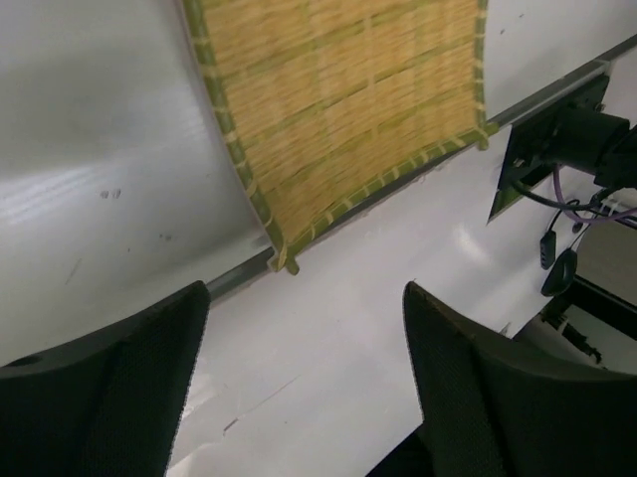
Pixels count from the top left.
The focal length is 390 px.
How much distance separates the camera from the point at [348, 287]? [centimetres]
34.5 centimetres

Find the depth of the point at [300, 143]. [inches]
9.0 inches

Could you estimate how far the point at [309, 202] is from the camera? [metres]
0.252 metres

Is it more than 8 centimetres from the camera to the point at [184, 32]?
Yep

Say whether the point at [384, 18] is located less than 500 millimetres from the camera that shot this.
Yep

